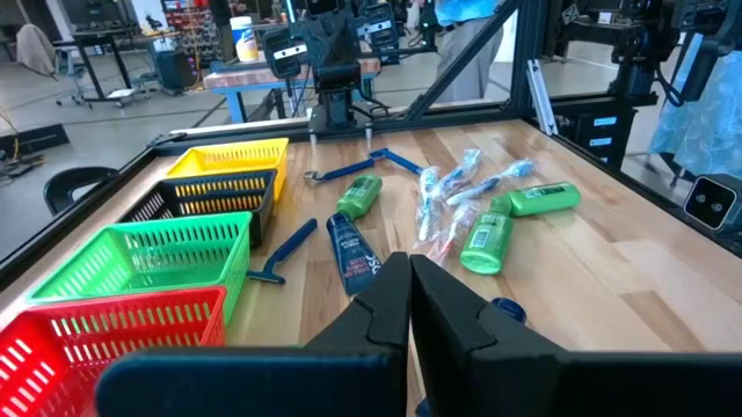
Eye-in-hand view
- Which way should I slide the picture under the crop box to centre the green bottle seen at [486, 239], right or left?
= left
- Cutting a strip off one side of this photo to lose the dark tube but keep the green bottle seen at [486, 239], which side should I cut, left or right?
= left
